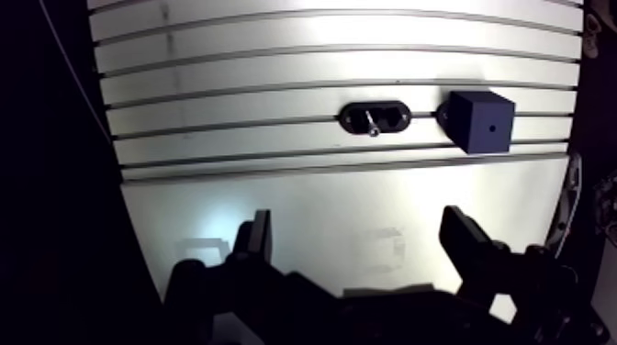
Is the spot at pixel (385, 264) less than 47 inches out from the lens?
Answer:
yes
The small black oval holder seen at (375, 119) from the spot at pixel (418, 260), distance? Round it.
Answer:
11 inches
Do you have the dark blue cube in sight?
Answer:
yes
